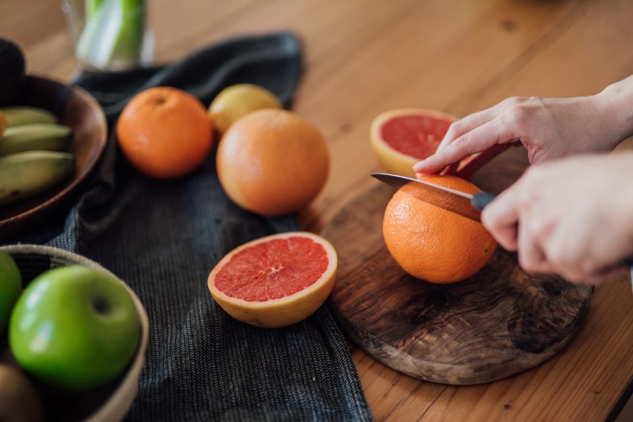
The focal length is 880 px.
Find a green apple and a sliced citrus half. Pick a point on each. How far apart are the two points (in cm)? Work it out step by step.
Green apple: at (74, 328), depth: about 55.8 cm
Sliced citrus half: at (275, 279), depth: about 70.1 cm
Offset across the image: about 12.2 cm
Depth offset = 70.1 - 55.8 = 14.3 cm
Distance = sqrt(offset across the image^2 + depth offset^2) = sqrt(12.2^2 + 14.3^2) = 18.8 cm
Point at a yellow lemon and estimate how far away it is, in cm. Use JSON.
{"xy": [239, 103], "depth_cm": 86.6}
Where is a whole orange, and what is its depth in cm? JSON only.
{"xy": [435, 235], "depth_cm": 67.7}
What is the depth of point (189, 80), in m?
1.001
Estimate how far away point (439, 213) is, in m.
0.677
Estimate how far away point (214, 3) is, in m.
1.174
